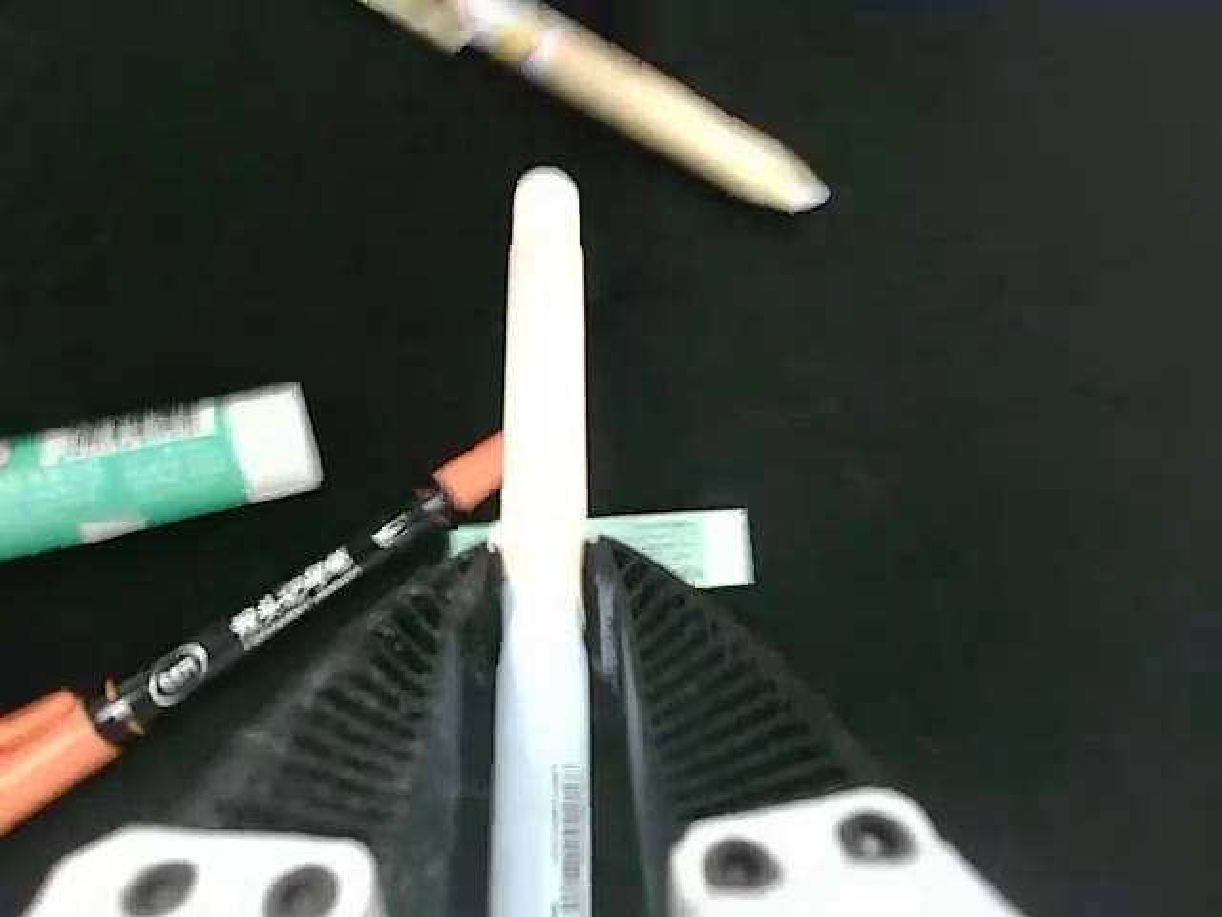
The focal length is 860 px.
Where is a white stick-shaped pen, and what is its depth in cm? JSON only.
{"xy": [541, 772], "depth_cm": 12.7}
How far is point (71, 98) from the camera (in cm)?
17.1
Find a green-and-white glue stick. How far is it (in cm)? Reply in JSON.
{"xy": [96, 482], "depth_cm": 15.3}
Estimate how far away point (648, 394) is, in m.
0.194
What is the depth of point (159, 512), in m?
0.159
